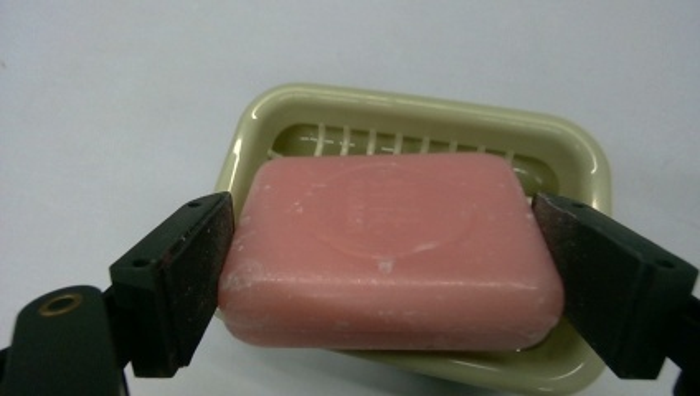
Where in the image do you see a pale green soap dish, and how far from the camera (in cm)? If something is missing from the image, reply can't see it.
<428, 103>, 12.3 centimeters

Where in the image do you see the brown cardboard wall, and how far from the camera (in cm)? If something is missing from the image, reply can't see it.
can't see it

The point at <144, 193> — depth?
15.8 centimeters

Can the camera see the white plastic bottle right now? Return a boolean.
false

